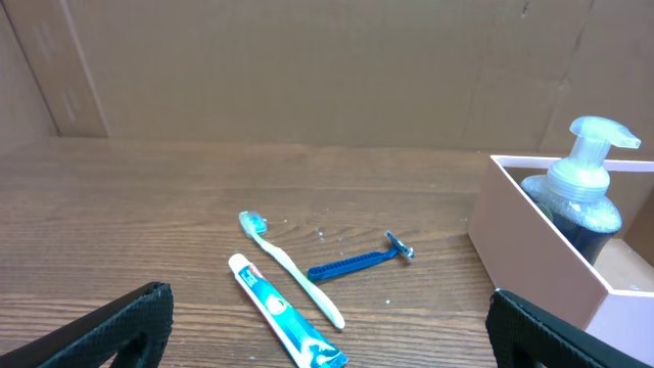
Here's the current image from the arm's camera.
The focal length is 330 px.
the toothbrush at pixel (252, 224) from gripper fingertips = 0.301 meters
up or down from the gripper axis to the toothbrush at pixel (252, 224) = down
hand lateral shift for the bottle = 0.188 meters right
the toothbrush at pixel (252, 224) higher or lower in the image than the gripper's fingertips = higher
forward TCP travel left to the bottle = 0.161 meters
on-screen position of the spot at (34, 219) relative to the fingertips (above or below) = above
